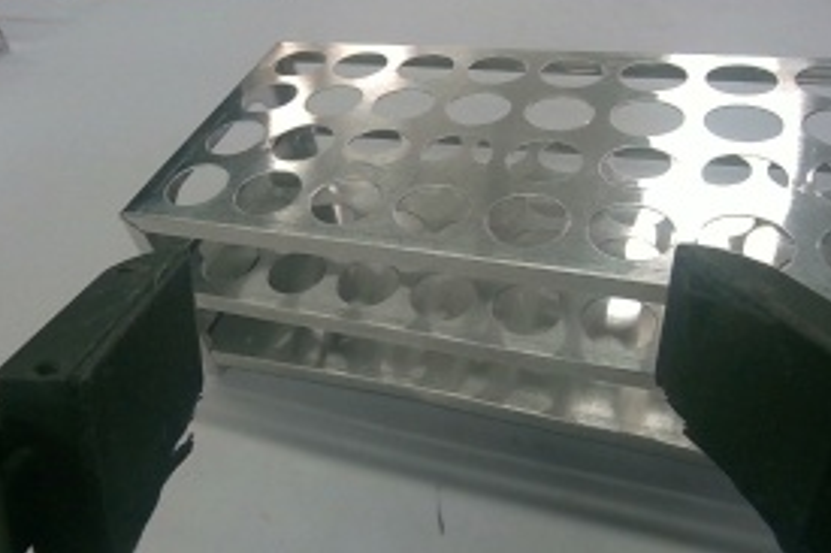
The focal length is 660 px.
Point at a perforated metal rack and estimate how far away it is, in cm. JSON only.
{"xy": [439, 197], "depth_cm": 16.7}
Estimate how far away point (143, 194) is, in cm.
18.7
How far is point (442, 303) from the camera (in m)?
0.181
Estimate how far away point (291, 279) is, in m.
0.197
